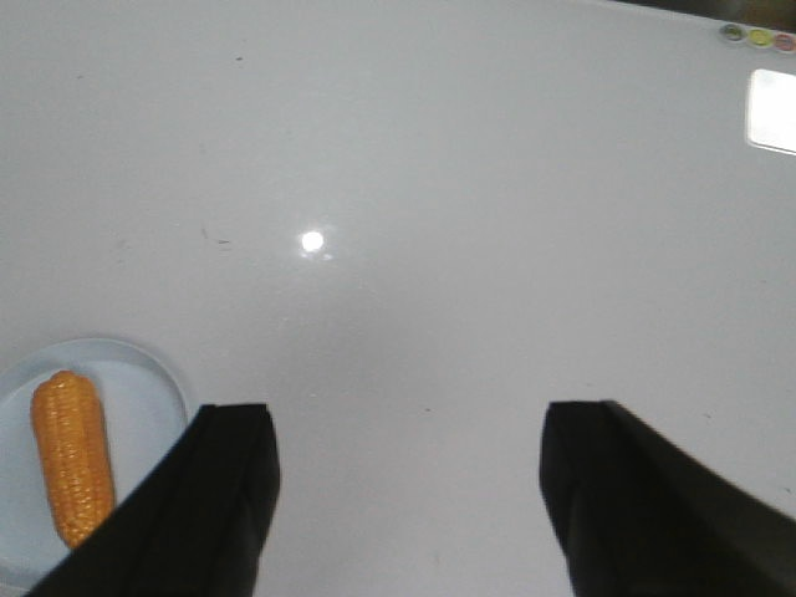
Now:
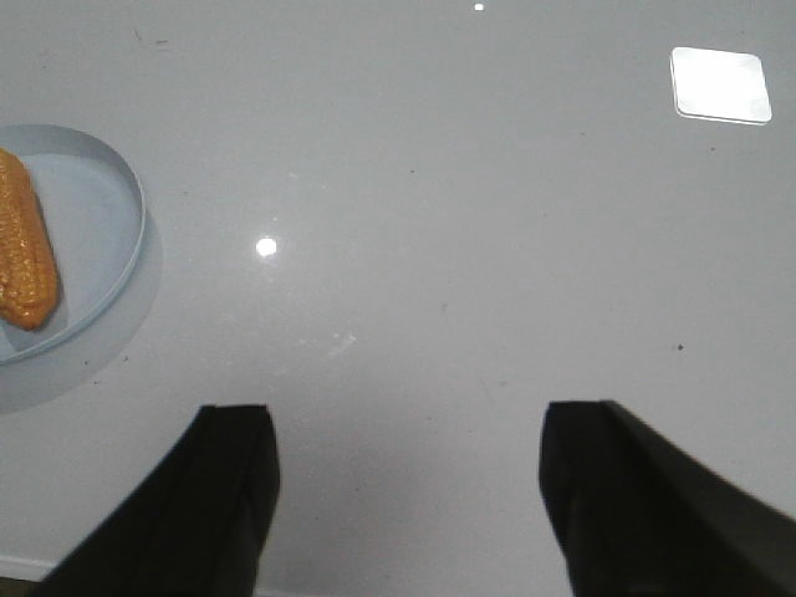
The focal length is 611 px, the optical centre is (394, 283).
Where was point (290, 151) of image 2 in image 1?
[324, 379]
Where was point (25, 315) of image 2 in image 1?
hidden
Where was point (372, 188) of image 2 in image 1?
[392, 429]
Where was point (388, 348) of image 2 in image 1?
out of view
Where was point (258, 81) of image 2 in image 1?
[304, 298]
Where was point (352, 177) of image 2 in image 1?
[376, 414]
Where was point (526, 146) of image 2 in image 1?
[538, 398]
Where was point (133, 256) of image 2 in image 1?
hidden
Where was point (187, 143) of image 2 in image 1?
[235, 362]
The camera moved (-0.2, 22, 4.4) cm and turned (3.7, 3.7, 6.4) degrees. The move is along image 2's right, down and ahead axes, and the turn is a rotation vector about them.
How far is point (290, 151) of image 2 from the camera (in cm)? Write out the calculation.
Match in image 1: (324, 379)
Lens distortion: small
Corrected for the turn = (324, 379) rotated by (-3.7, -3.7, -6.4) degrees = (296, 431)
Shift in y = 431 − 151 = 280 px
Pixels from centre = 431 − 283 = 148 px
Depth = (focal length × move down − pixels from centre × move ahead) ÷ shift = (611 × 22 − 148 × 4.4) ÷ 280 = (13442 − 651.2) ÷ 280 = 12790.8 ÷ 280 = 45.7 cm
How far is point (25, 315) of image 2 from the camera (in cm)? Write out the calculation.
Match in image 1: hidden, so can't triangulate
Estimated depth ≈ 36.4 cm
